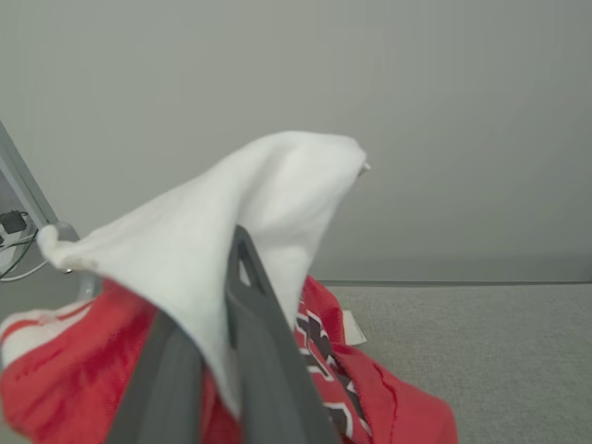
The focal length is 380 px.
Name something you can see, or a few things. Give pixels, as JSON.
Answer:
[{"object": "garment", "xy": [214, 232]}]

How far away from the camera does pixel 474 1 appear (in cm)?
43.9

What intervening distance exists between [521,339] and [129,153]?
1.903ft

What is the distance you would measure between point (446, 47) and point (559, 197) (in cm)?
27.8

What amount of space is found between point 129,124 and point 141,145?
0.040m

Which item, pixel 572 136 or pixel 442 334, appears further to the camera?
pixel 572 136

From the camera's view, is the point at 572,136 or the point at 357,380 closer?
the point at 357,380

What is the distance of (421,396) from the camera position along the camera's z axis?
252 millimetres

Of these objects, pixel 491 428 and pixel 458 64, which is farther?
pixel 458 64

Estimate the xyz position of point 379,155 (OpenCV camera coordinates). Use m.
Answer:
(0.117, -0.095, 0.571)

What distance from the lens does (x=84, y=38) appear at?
492 mm

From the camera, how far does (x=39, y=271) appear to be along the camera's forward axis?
967 millimetres

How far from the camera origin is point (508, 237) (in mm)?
641

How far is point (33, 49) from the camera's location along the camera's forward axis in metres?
0.506

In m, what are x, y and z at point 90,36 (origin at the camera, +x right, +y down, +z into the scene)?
(-0.289, -0.265, 0.490)

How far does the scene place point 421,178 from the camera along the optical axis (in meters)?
0.590

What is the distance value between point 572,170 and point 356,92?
0.303 meters

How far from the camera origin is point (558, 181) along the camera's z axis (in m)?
0.571
